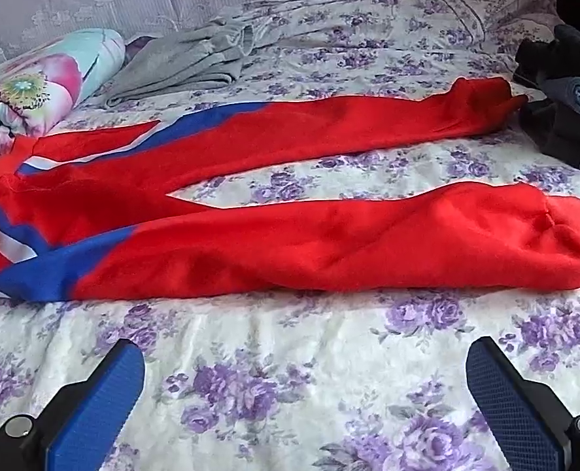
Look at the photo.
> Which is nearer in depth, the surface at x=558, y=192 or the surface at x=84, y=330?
surface at x=84, y=330
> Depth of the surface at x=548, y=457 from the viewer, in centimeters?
5.9
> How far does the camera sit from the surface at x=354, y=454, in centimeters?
14.0
